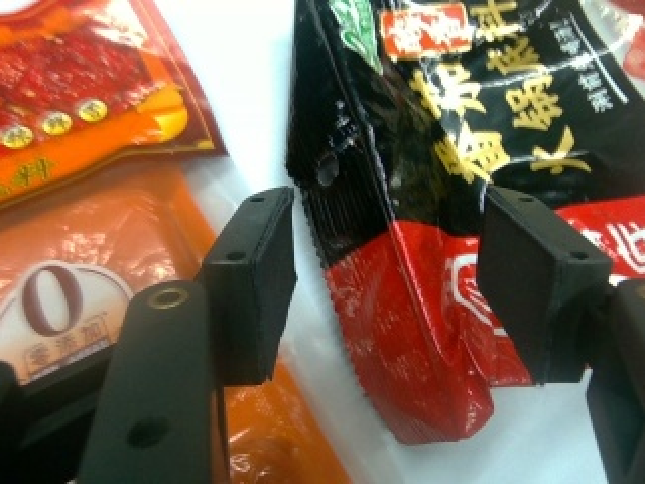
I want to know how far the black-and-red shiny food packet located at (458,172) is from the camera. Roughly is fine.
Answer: Approx. 14 cm
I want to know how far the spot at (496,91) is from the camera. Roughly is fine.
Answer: Approx. 15 cm
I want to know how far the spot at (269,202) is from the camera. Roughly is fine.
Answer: Approx. 10 cm
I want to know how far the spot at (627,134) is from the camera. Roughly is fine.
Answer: Approx. 13 cm
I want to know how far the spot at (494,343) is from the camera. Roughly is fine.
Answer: Approx. 10 cm
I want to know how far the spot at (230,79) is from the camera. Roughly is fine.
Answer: Approx. 17 cm
